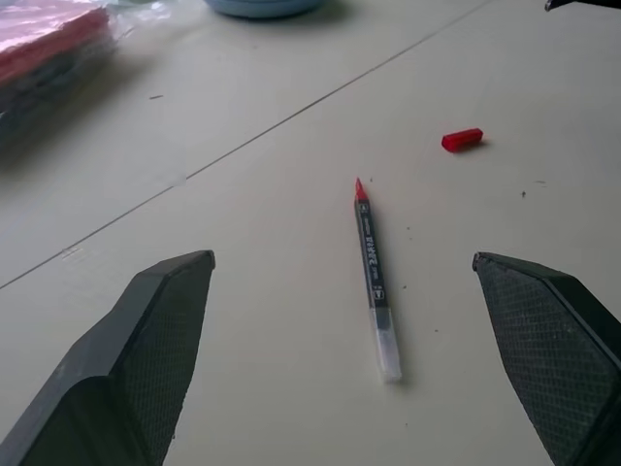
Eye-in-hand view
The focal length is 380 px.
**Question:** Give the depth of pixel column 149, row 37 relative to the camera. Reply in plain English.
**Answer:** The image puts pixel column 149, row 37 at a depth of 39.4 centimetres.

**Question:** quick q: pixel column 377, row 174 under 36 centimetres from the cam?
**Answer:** yes

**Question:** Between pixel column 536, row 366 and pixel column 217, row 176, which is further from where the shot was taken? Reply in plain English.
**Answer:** Checking pixel column 217, row 176 against pixel column 536, row 366, the farther from the camera turns out to be pixel column 217, row 176.

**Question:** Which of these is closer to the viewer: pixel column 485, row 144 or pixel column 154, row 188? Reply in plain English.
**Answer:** Looking at pixel column 485, row 144 and pixel column 154, row 188, what sits nearer the lens is pixel column 154, row 188.

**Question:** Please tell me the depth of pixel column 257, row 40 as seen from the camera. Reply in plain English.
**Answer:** The depth of pixel column 257, row 40 is 38.7 centimetres.

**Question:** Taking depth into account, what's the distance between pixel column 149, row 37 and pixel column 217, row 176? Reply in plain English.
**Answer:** The straight-line distance between pixel column 149, row 37 and pixel column 217, row 176 is 24.8 centimetres.

